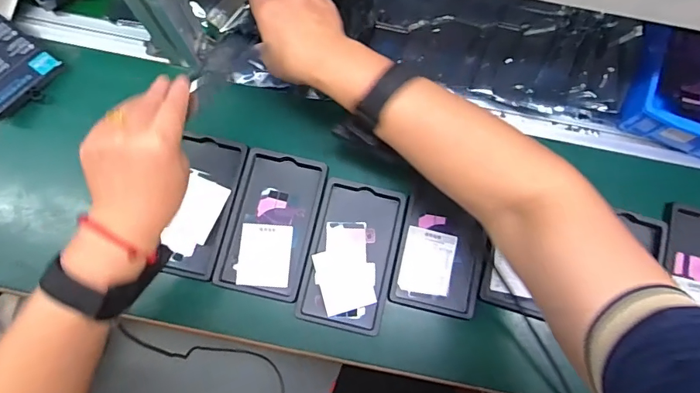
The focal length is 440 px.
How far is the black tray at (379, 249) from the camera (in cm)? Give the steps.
Edges: (367, 185), (334, 327)
Real size ≈ 16.4 cm
Size in the image = sqrt((367 - 334)^2 + (327 - 185)^2) = 146 px
Distance from the camera = focal length * real size / size in the image = 440 * 16.4 / 146 = 49.4 cm
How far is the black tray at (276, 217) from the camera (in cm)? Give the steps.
Edges: (288, 155), (253, 294)
Real size ≈ 16.2 cm
Size in the image = sqrt((288 - 253)^2 + (294 - 155)^2) = 143 px
Distance from the camera = focal length * real size / size in the image = 440 * 16.2 / 143 = 49.8 cm
